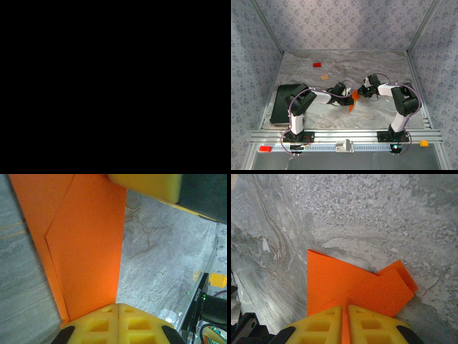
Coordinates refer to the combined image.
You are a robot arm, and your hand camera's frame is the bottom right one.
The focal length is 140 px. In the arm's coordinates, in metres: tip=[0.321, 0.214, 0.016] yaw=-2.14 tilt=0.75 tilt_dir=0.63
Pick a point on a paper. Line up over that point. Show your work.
Paper: pixel (337, 280)
Spot straight below the gripper: (349, 309)
Gap right in the image ~ -0.008 m
Gap up in the image ~ 0.020 m
Image right, in the arm's axes = (cos(yaw), sin(yaw)) = (cos(-2.14), sin(-2.14)) = (-0.539, -0.842)
Image up, in the arm's axes = (-sin(yaw), cos(yaw)) = (0.842, -0.539)
Move = gap right * image right + gap up * image up = -0.008 * (-0.539, -0.842) + 0.020 * (0.842, -0.539) = (0.021, -0.004) m
Target = tip + move = (0.321, 0.214) + (0.021, -0.004) = (0.342, 0.210) m
Length of the move = sqrt(0.021**2 + (-0.004)**2) = 0.021 m
Lined up before moving (within 0.02 m)? 0.021 >= 0.02, so no
